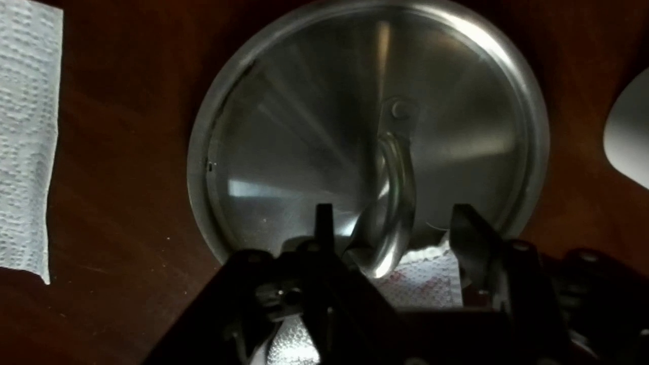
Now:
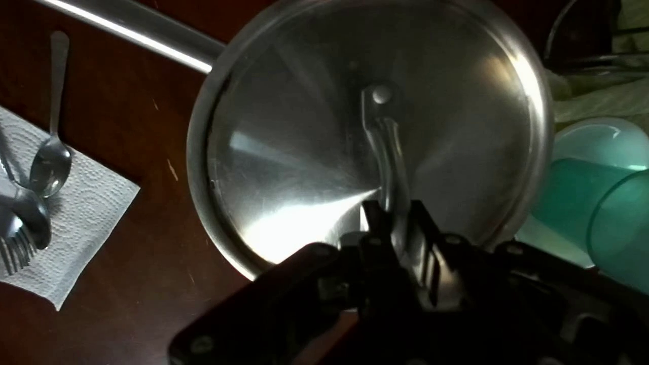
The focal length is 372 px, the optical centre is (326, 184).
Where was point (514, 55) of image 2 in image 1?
out of view
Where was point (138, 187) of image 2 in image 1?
[58, 12]
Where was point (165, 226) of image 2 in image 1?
[150, 85]
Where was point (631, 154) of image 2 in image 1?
out of view
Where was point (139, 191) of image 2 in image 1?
[68, 22]
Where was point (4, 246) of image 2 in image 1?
out of view
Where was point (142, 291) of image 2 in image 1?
[165, 218]
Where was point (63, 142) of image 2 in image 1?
out of view
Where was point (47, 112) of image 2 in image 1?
out of view
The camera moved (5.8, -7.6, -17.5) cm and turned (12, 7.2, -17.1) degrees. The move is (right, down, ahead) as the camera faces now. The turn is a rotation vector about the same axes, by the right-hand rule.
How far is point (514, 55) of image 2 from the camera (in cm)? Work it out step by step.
In image 1: out of view, so can't triangulate
Depth by eye ≈ 17.2 cm
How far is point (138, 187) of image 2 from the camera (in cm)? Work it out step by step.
In image 1: (58, 12)
Lens distortion: small
With the camera's turn undone = (58, 12) rotated by (-12, -7.2, 17.1) degrees = (65, 12)
Disparity in y = 12 − 187 = -175 px
Pixels from centre = 12 − 184 = -172 px
Depth = (focal length × move down − pixels from centre × move ahead) / disparity = (372 × (-7.6) − (-172) × (-17.5)) / (-175) = (-2827.2 − 3010) / (-175) = -5837.2 / (-175) = 33.4 cm
